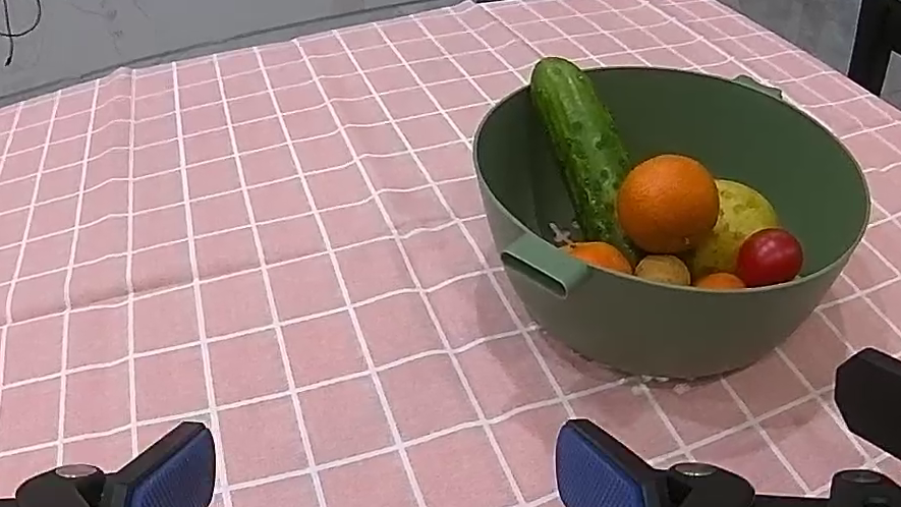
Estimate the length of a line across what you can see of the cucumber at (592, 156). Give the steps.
Real span ~ 3.3 cm
Edges: (561, 167), (624, 146)
Span in the image = sqrt((624 - 561)**2 + (167 - 146)**2) = 66 px
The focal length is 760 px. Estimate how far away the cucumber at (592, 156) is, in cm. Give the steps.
Depth = focal length * real span / span in the image = 760 * 3.3 / 66 = 38.0 cm
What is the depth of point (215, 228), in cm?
45.9
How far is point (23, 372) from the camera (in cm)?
37.0
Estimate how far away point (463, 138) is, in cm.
52.0
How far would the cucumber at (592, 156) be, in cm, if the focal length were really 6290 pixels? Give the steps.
Depth = focal length * real span / span in the image = 6290 * 3.3 / 66 = 314.5 cm
